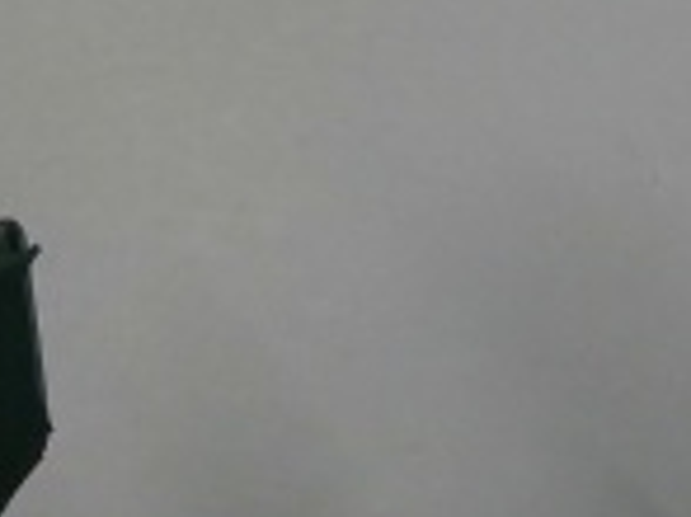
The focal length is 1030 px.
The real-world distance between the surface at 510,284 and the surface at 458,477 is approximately 3 cm.
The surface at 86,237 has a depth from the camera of 18 cm.
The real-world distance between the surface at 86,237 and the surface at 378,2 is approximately 7 cm.
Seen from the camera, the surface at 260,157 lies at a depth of 18 cm.
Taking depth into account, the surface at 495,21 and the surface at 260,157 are 5 cm apart.
